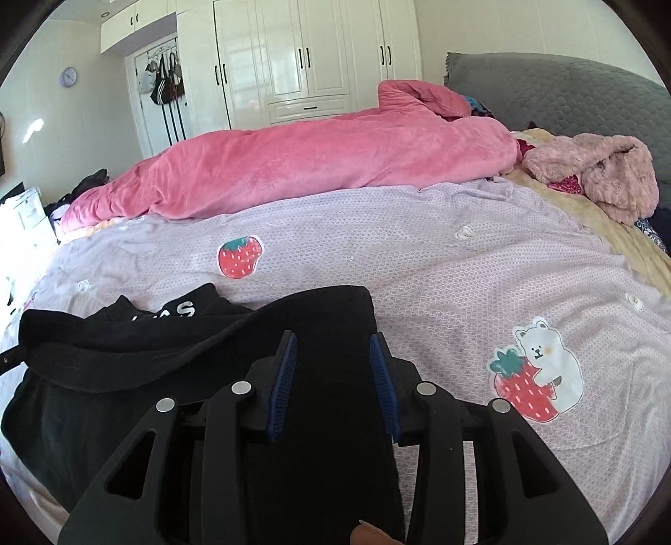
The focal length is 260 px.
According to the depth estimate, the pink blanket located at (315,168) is 0.4 m from the camera.
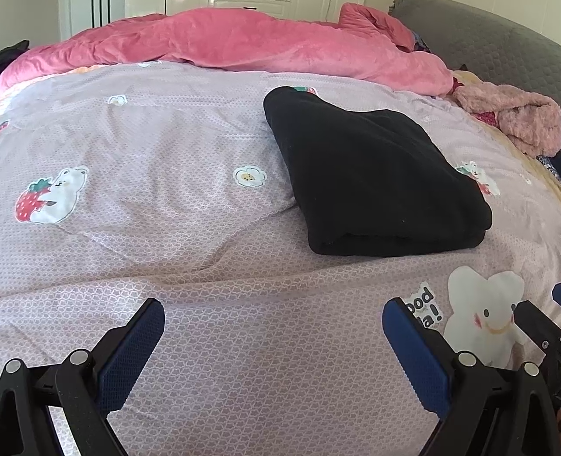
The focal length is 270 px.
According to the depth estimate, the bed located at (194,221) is 0.2 m from the camera.
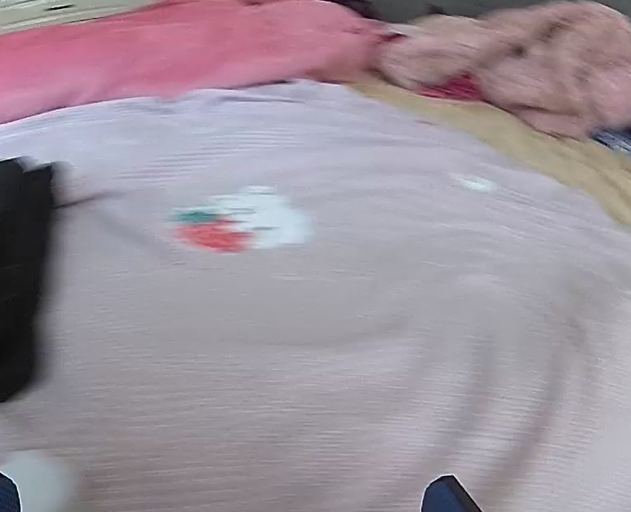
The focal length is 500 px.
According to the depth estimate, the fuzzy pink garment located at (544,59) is 0.8 m from the camera.
